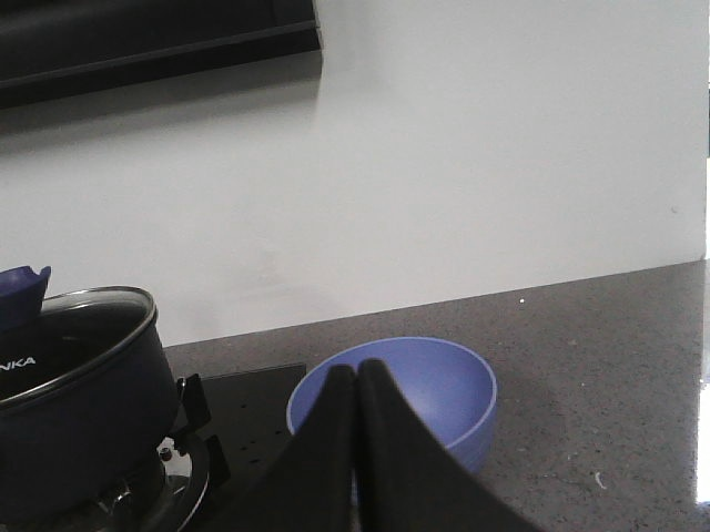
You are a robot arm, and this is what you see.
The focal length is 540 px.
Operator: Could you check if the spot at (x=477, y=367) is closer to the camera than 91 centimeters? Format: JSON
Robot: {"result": true}
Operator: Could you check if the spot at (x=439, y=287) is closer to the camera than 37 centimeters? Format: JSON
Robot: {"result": false}
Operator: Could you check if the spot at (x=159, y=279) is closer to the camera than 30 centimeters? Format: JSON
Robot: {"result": false}
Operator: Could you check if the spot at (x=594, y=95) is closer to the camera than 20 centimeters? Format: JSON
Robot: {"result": false}
